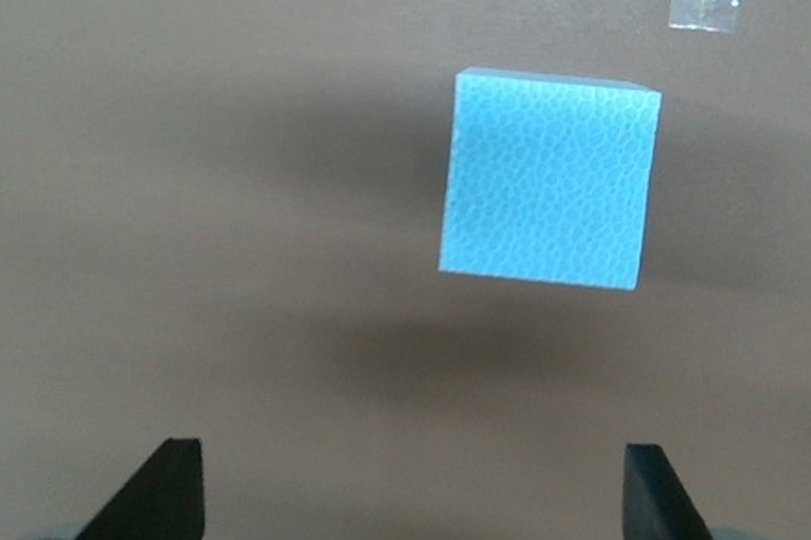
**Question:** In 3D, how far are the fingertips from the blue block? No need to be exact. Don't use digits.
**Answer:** nine centimetres

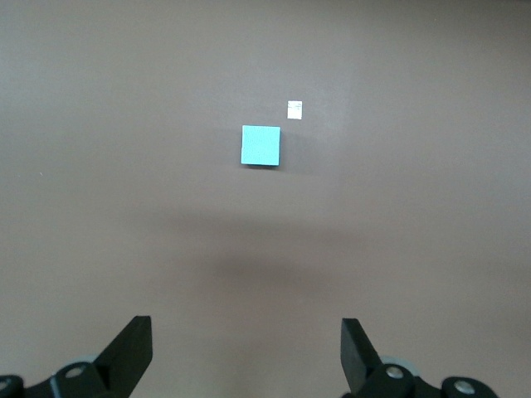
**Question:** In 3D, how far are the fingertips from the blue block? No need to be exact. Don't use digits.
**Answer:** forty centimetres

